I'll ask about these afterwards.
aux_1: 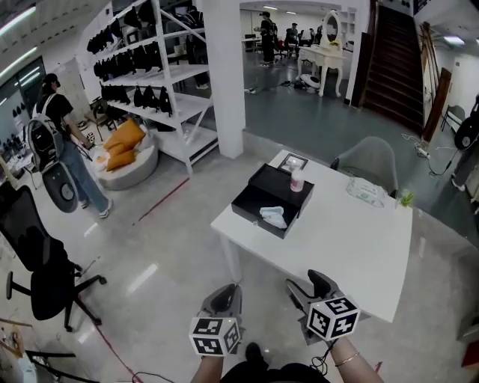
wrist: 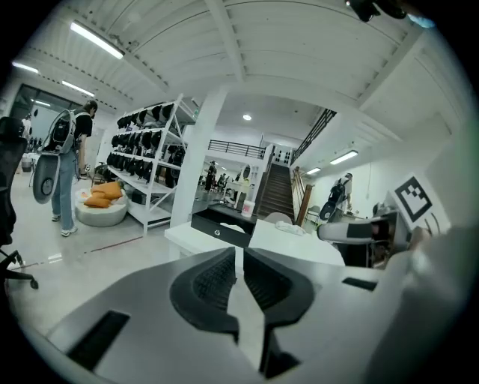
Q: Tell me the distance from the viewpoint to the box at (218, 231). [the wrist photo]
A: About 0.39 meters.
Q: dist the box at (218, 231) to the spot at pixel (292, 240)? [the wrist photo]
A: About 0.43 meters.
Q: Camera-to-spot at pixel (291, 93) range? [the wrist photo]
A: About 1.41 meters.
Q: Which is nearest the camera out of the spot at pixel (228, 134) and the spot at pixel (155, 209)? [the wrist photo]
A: The spot at pixel (155, 209).
